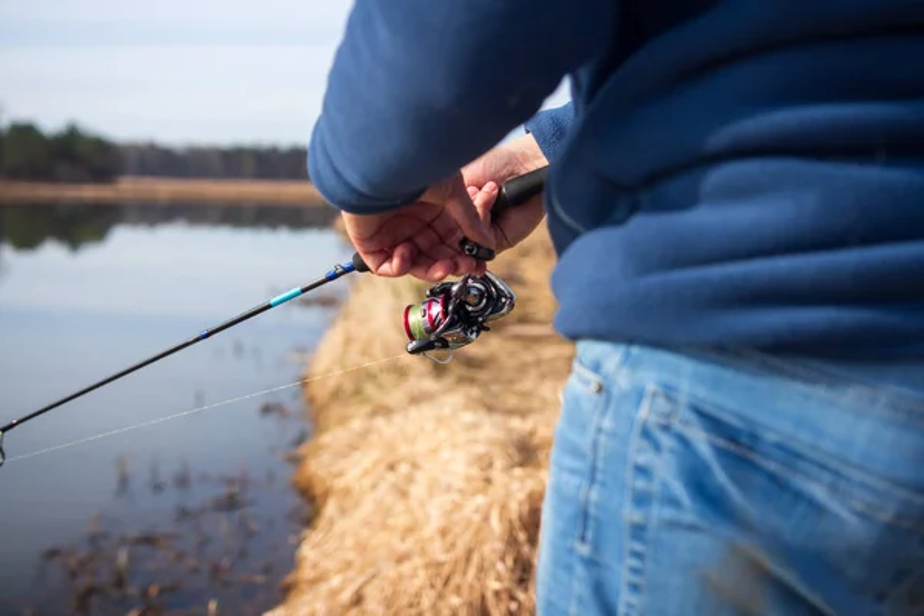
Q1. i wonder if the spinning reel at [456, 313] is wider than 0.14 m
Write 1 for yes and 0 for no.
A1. 0

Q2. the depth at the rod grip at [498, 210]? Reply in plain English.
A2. 1.45 m.

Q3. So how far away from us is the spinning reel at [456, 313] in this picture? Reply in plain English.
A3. The depth is 1.52 m.

